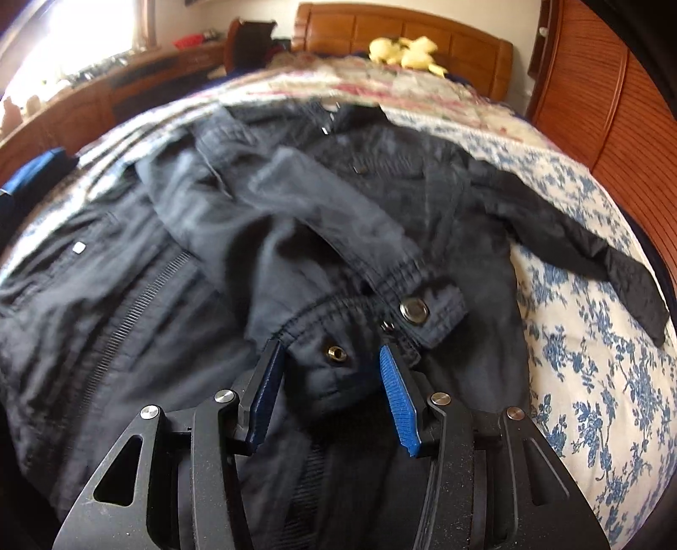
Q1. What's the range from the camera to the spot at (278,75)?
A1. Roughly 872 mm.

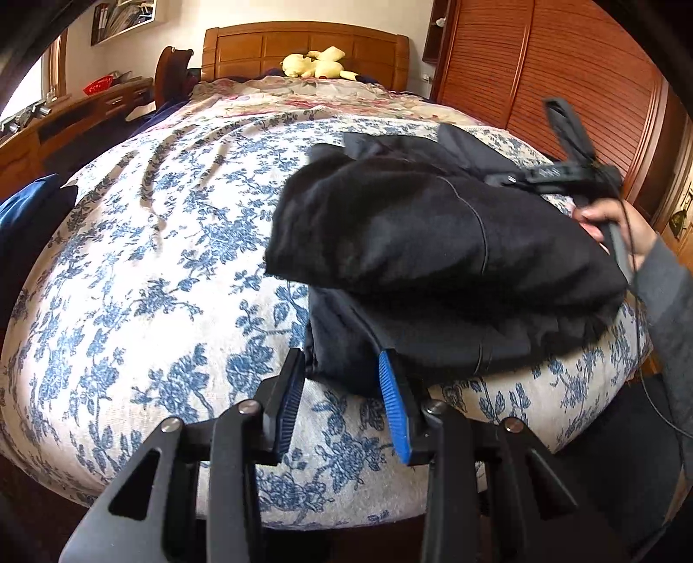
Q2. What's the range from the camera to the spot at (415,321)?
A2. Roughly 126 mm.

